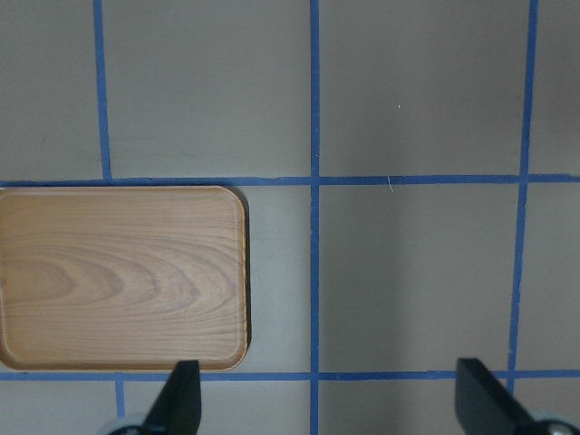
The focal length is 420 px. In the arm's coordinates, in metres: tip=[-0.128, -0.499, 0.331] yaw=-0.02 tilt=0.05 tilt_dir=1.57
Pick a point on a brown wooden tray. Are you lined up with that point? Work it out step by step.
Brown wooden tray: pixel (123, 278)
Where the gripper would land: (305, 248)
Gap right in the picture ≈ -0.217 m
Gap up in the picture ≈ -0.032 m
Picture right, in the arm's axes = (cos(yaw), sin(yaw)) = (cos(-0.02), sin(-0.02)) = (1.000, -0.020)
Picture up, in the arm's axes = (-sin(yaw), cos(yaw)) = (0.020, 1.000)
Move = gap right × picture right + gap up × picture up = -0.217 × (1.000, -0.020) + (-0.032) × (0.020, 1.000) = (-0.218, -0.028) m
Target = tip + move = (-0.128, -0.499) + (-0.218, -0.028) = (-0.346, -0.527) m
Length of the move = √((-0.218)² + (-0.028)²) = 0.220 m
Lined up (within 0.02 m)? 0.220 ≥ 0.02, so no
